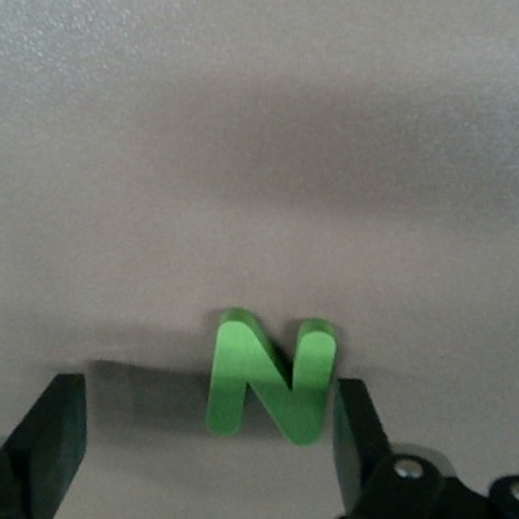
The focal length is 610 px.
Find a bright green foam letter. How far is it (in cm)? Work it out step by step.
Pixel: (247, 360)
Opposite edges: (213, 369), (329, 385)
Size in the image = √((329 - 213)² + (385 - 369)²) = 117 px
Physical size ≈ 2.8 cm
Distance = focal length · physical size / size in the image = 610 · 2.8 / 117 = 14.6 cm
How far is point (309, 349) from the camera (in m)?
0.15
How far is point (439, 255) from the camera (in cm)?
15.3
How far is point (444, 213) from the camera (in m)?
0.15
